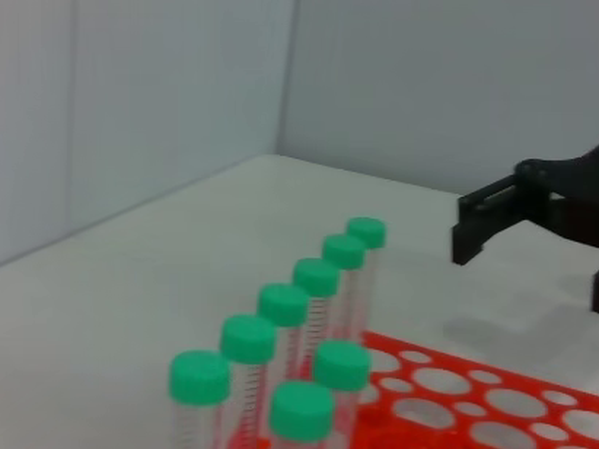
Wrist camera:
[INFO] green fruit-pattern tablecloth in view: No.
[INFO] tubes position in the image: (300, 411)
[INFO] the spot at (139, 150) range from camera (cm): 76.3
